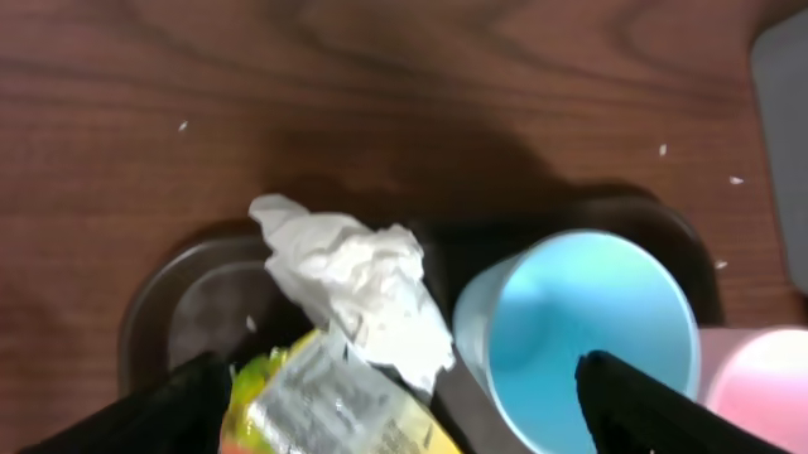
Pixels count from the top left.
> Say the move that gets the fingers lined up with the pink cup at (759, 389). Round it. Say it as you would aloud.
right by thirteen centimetres, down by five centimetres
> Would the gripper still be short of the light blue cup at (532, 313) after advancing 5 centimetres in the direction it points? True or false?
true
> My fingers vs the light blue cup at (532, 313): how far apart, left to right? Round it. Say it as you would aloud.
right by seven centimetres
> How far forward along the gripper's axis does the pink cup at (759, 389) sit relative to the gripper's fingertips? Round it. Say it as you would aloud.
four centimetres
